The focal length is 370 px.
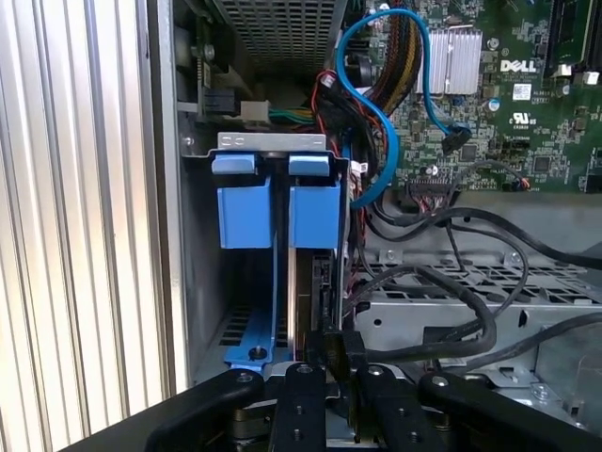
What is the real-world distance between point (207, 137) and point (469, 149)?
205 mm

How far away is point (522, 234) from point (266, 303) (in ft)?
0.69

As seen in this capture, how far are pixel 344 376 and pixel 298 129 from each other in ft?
0.49

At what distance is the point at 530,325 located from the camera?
223 mm

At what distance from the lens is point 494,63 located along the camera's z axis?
0.883 ft

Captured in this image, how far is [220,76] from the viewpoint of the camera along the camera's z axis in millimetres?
175

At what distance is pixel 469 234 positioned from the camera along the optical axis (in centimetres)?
30.6

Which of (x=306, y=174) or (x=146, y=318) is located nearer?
(x=306, y=174)

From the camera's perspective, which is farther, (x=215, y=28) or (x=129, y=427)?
(x=215, y=28)

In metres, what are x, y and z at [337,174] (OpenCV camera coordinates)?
(0.015, -0.023, 0.156)

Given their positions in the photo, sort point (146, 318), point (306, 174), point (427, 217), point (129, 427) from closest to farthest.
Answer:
point (129, 427) < point (306, 174) < point (427, 217) < point (146, 318)

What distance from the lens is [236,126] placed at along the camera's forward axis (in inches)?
7.82

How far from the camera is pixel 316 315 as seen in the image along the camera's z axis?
171 millimetres

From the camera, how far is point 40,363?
1.132 ft

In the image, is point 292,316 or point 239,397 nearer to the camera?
point 239,397

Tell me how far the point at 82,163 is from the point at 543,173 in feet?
1.22

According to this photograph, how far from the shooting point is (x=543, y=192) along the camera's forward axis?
0.29 meters

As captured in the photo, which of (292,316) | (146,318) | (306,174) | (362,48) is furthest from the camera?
(146,318)

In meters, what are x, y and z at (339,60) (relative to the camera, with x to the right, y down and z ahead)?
(0.020, -0.089, 0.195)

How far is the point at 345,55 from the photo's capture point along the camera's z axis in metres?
0.26

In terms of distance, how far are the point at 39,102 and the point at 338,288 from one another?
0.955 ft

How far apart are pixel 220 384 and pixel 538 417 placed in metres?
0.08

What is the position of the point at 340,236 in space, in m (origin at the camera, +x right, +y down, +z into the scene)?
(0.017, 0.003, 0.160)
